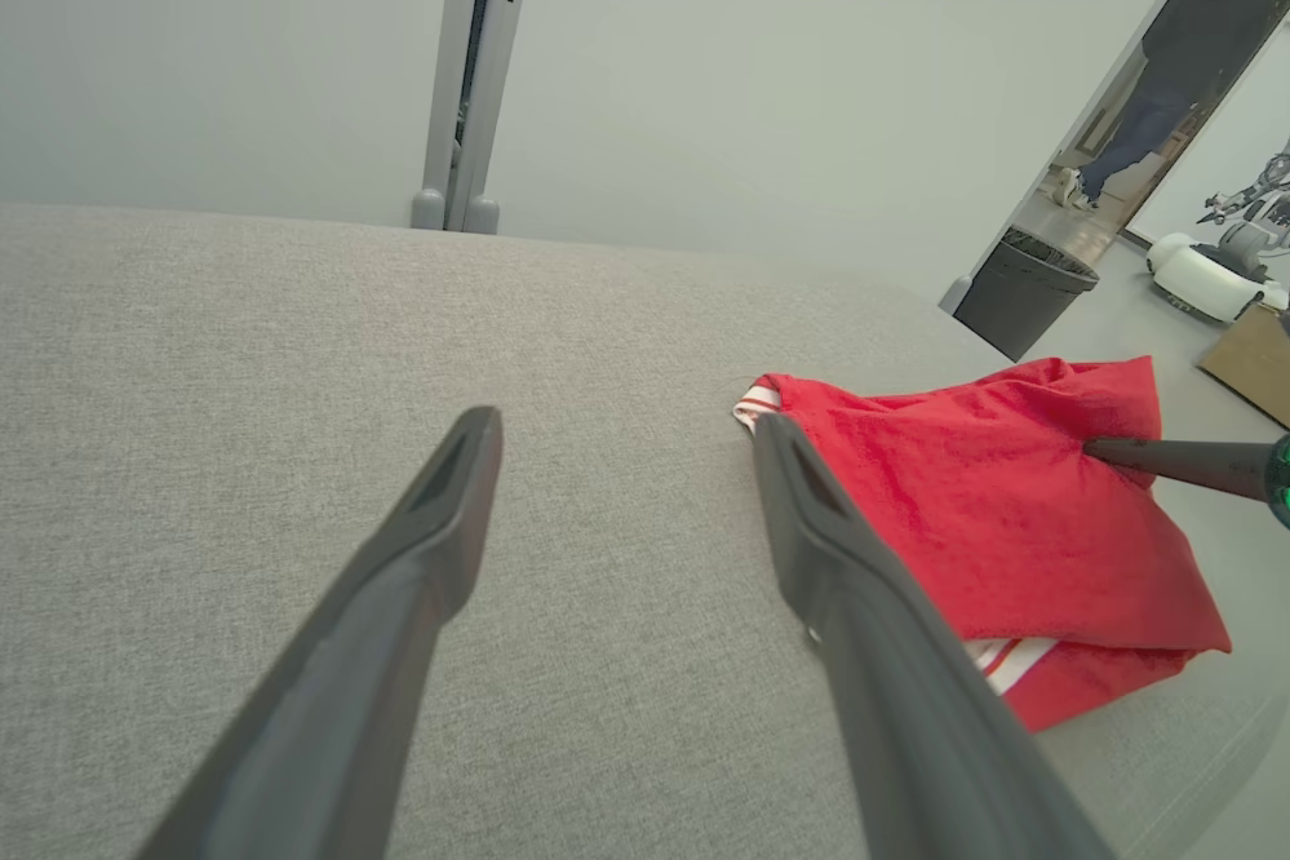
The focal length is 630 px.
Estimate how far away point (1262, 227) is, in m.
2.420
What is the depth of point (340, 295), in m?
0.345
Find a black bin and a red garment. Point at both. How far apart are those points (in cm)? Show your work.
Black bin: at (1031, 279), depth ≈ 124.0 cm
Red garment: at (1037, 541), depth ≈ 31.0 cm
Offset in the image plane ≈ 70.3 cm
Depth offset = 124.0 - 31.0 = 93.0 cm
Straight-line distance = √(offset in the image plane² + depth offset²) = √(70.3² + 93.0²) = 116.6 cm
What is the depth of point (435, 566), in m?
0.078
